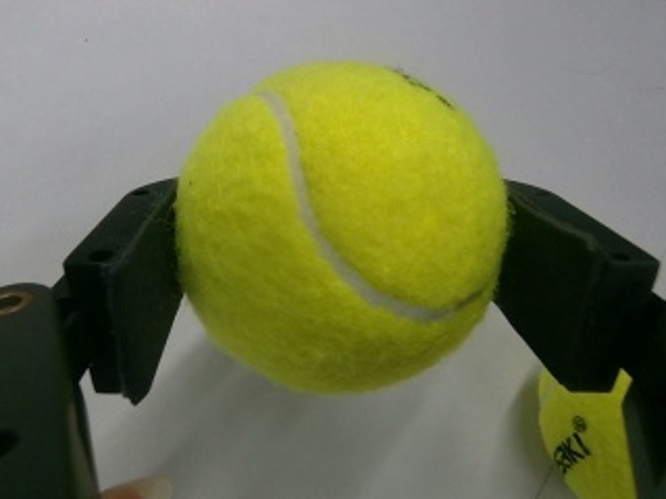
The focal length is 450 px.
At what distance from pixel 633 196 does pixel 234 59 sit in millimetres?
204

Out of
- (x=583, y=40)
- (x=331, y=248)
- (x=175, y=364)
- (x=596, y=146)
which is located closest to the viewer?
(x=331, y=248)

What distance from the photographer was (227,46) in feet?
0.704

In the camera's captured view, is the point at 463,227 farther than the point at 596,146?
No

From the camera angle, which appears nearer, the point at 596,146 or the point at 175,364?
the point at 175,364

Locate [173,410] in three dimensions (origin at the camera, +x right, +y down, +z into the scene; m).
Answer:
(-0.048, 0.048, 0.132)

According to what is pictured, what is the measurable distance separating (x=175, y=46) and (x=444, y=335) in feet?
0.627

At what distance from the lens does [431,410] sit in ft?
0.496

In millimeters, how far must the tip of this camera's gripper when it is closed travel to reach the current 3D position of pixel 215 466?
77

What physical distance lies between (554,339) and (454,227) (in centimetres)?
3.3

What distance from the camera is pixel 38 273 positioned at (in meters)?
0.142

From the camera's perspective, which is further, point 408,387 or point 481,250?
point 408,387

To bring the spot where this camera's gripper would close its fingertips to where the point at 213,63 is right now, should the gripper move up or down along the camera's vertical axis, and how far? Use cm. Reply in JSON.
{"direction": "up", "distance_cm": 8.2}

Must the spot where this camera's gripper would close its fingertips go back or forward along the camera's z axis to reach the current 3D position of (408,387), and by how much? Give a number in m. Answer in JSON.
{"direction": "forward", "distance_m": 0.045}

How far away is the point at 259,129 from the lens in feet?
0.253

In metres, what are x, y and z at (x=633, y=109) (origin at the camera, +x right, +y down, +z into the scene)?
(0.170, -0.080, 0.265)

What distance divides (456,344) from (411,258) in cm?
2.6

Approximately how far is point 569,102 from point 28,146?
26.4 cm

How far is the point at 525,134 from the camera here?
231 mm

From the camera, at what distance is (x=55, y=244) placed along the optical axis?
0.486 ft

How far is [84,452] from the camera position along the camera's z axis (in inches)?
2.07

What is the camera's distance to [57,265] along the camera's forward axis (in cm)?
14.5

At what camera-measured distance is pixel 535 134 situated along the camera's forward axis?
9.18 inches

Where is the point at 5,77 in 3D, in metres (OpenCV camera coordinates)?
(-0.135, -0.071, 0.177)

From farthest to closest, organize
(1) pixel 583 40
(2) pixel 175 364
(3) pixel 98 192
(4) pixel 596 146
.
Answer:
(1) pixel 583 40
(4) pixel 596 146
(3) pixel 98 192
(2) pixel 175 364

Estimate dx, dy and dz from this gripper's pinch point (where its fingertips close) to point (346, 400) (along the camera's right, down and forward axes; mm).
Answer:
(6, 53, 38)

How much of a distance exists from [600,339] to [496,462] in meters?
0.084
